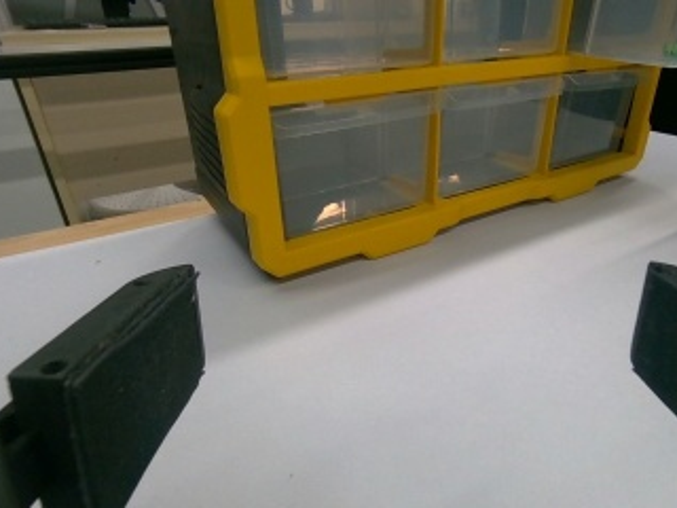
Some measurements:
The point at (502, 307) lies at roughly 0.26 meters from the camera.
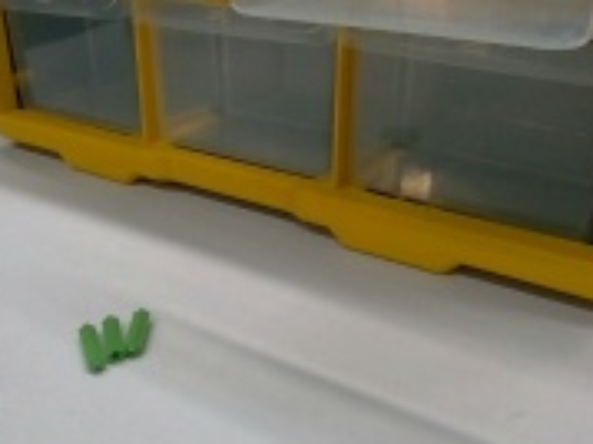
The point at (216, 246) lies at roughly 0.34 meters from the camera.
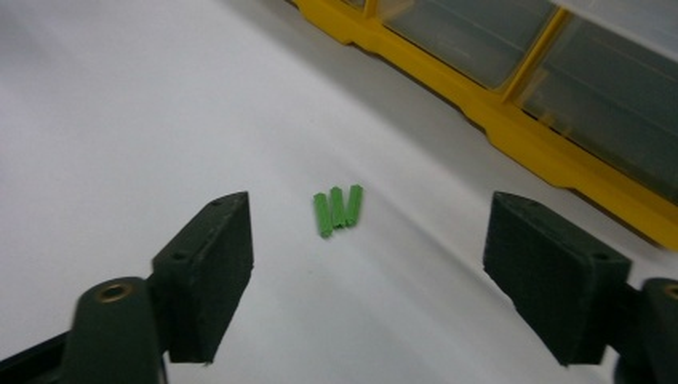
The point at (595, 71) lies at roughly 0.18 meters from the camera.
